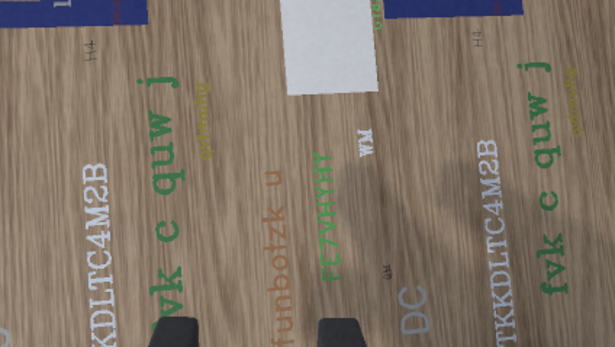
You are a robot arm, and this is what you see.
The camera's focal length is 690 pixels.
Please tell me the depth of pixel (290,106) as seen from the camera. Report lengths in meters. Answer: That's 0.354 meters.
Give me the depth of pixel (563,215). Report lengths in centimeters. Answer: I'd estimate 38.3 centimeters.
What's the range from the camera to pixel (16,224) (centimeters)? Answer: Looks like 32.1 centimeters.
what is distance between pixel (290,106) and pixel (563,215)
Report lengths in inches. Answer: Approximately 6.4 inches.
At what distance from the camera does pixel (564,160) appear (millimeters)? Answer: 386 millimeters, roughly.
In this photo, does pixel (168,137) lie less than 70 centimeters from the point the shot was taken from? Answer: Yes.
